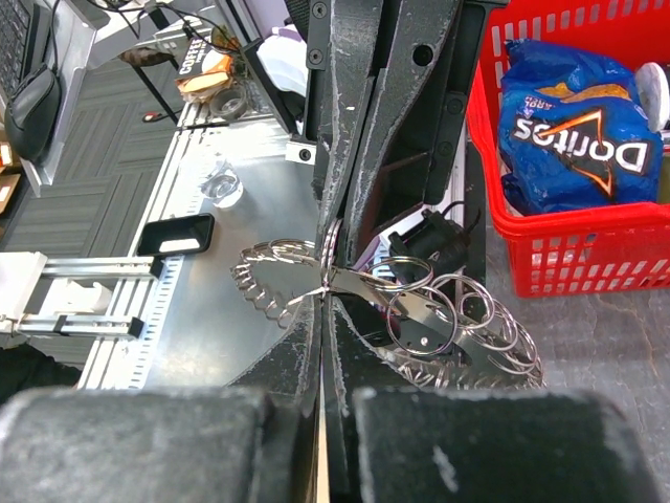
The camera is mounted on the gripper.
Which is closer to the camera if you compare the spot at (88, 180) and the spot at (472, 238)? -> the spot at (472, 238)
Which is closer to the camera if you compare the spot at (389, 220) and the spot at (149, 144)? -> the spot at (389, 220)
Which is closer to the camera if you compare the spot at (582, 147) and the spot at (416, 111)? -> the spot at (416, 111)
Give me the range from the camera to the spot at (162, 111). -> 2378 mm
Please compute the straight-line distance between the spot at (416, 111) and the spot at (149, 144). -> 2358 mm
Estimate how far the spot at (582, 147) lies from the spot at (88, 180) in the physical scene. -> 2389 mm
